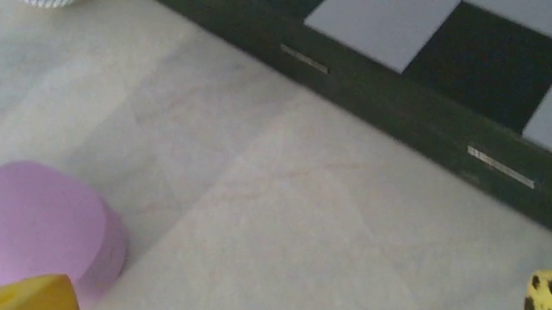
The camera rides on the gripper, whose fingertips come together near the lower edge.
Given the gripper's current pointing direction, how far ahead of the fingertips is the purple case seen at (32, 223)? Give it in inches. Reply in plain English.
For the fingertips to be even with the purple case seen at (32, 223), the arm must advance 1.9 in.

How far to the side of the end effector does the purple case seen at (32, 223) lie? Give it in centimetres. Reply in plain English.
The lateral shift required before the jaws line up with the purple case seen at (32, 223) is 8.6 cm to the left.

